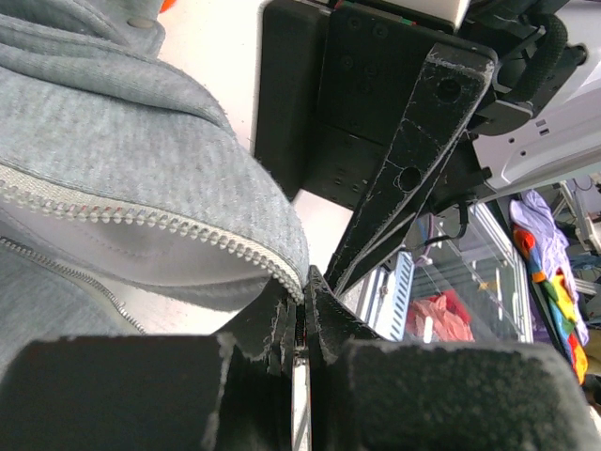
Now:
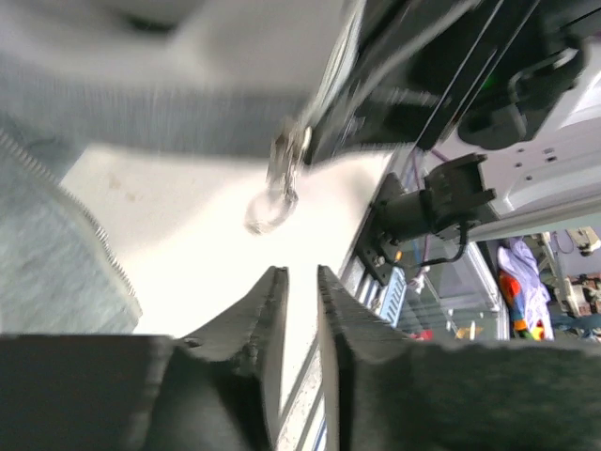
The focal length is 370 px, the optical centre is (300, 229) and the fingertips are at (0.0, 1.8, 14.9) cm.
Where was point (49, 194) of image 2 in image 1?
[53, 273]
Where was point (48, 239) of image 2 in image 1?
[60, 309]
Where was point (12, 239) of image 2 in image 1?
[29, 315]
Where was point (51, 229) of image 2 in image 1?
[61, 300]
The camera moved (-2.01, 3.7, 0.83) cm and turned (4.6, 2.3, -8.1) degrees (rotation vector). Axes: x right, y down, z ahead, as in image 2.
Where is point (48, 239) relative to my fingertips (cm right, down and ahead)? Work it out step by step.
Same point in image 1: (60, 309)
Lens distortion: small
With the camera's turn undone = (60, 309) rotated by (-4.6, -2.3, 8.1) degrees = (22, 306)
Disparity in y = 306 - 239 = 67 px
Pixels from centre = 306 - 229 = 77 px
Depth = (focal length * move down - pixels from centre * move ahead) / disparity = (370 * 3.7 - 77 * 0.83) / 67 = (1369 - 63.91) / 67 = 1305.09 / 67 = 19.5 cm
Right of the camera: about -13.5 cm
Down from the camera: about 0.5 cm
From the fingertips = (right, down, depth) - fingertips = (-13.5, 0.5, 19.5) - (0.0, 1.8, 14.9) = (-13.5, -1.3, 4.6) cm
If I closed now, would that point be between the fingertips? no
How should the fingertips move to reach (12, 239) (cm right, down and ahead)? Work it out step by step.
Same point in image 1: (29, 315)
Lens distortion: small
With the camera's turn undone = (29, 315) rotated by (-4.6, -2.3, 8.1) degrees = (-12, 308)
Disparity in y = 308 - 239 = 69 px
Pixels from centre = 308 - 229 = 79 px
Depth = (focal length * move down - pixels from centre * move ahead) / disparity = (370 * 3.7 - 79 * 0.83) / 69 = (1369 - 65.57) / 69 = 1303.43 / 69 = 18.9 cm
Right of the camera: about -15.0 cm
Down from the camera: about 0.5 cm
From the fingertips = (right, down, depth) - fingertips = (-15.0, 0.5, 18.9) - (0.0, 1.8, 14.9) = (-15.0, -1.3, 4.0) cm
If I closed now, would that point be between the fingertips? no
